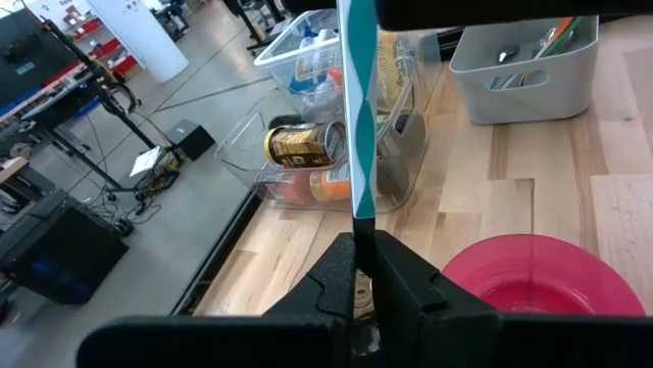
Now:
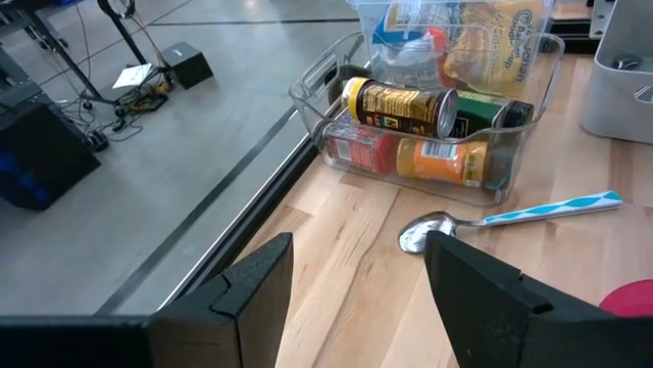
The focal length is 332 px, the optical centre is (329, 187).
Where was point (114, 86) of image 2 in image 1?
[131, 174]
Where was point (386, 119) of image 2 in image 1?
[294, 158]
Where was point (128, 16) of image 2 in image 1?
[131, 111]
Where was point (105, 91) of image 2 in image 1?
[124, 181]
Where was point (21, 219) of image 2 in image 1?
[68, 315]
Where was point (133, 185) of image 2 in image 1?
[159, 261]
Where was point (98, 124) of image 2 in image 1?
[122, 212]
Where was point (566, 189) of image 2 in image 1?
[455, 179]
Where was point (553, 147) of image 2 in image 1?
[447, 144]
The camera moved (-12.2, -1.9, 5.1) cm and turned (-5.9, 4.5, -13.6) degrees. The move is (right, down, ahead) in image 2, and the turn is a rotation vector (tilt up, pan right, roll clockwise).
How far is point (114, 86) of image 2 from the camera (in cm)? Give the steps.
Same point in image 1: (131, 174)
Lens distortion: small
Without the rotation = (131, 174) rotated by (5.9, -4.5, 13.6) degrees = (104, 85)
Parallax in x = 104 - 114 = -10 px
Pixels from centre = 104 - 329 = -225 px
Depth = (focal length × move right - pixels from centre × move ahead) / parallax = (332 × (-12.2) - (-225) × 5.1) / (-10) = (-4050.4 - (-1147.5)) / (-10) = -2902.9 / (-10) = 290.3 cm
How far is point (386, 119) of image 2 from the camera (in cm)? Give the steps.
Same point in image 1: (294, 158)
Lens distortion: small
Without the rotation = (294, 158) rotated by (5.9, -4.5, 13.6) degrees = (279, 112)
Parallax in x = 279 - 386 = -107 px
Pixels from centre = 279 - 329 = -50 px
Depth = (focal length × move right - pixels from centre × move ahead) / parallax = (332 × (-12.2) - (-50) × 5.1) / (-107) = (-4050.4 - (-255)) / (-107) = -3795.4 / (-107) = 35.5 cm
